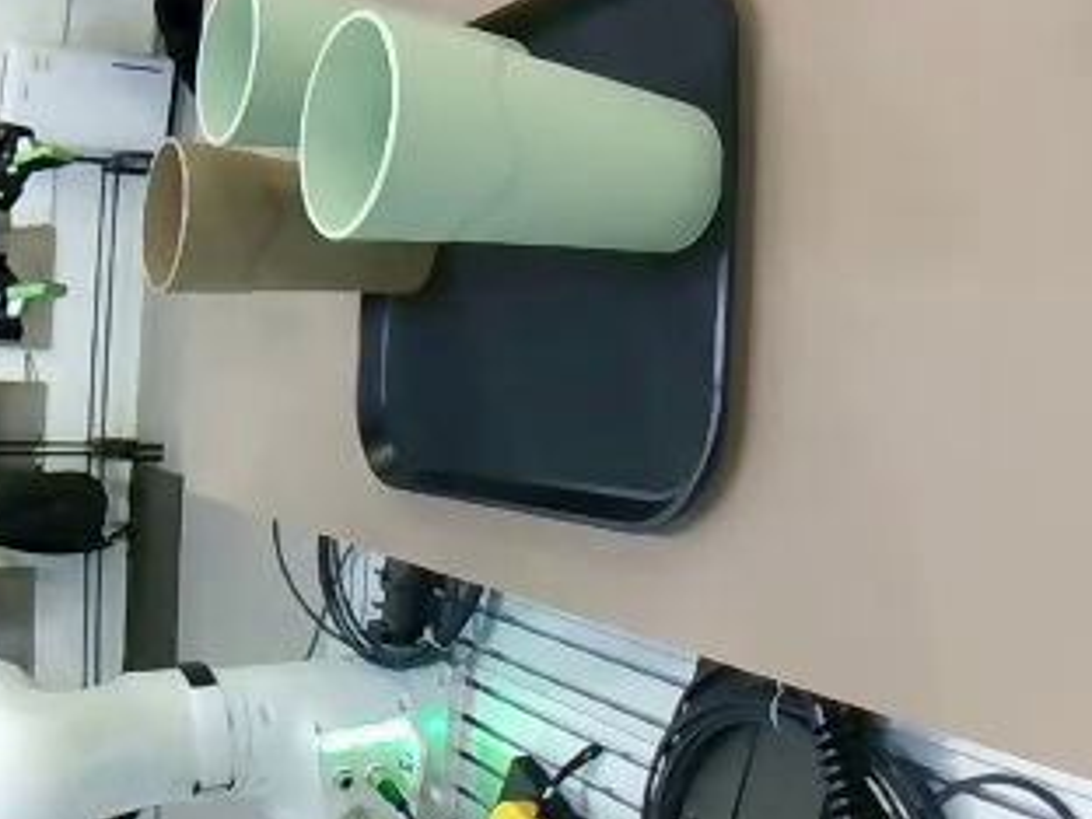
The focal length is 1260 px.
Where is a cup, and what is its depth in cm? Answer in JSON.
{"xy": [439, 131], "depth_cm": 42.4}
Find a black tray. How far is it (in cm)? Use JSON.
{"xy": [554, 383], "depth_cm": 61.2}
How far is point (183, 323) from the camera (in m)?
4.168
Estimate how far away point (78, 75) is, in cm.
393.1
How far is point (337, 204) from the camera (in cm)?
48.2
